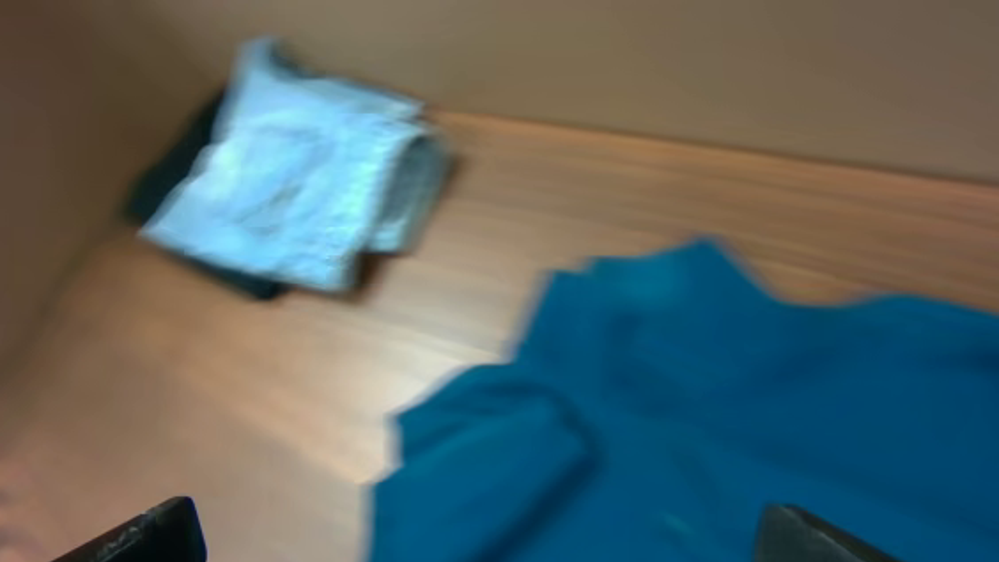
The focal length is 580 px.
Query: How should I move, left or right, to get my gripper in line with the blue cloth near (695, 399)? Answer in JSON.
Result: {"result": "right"}
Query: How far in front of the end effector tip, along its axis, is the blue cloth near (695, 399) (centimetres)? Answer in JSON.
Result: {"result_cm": 26.0}
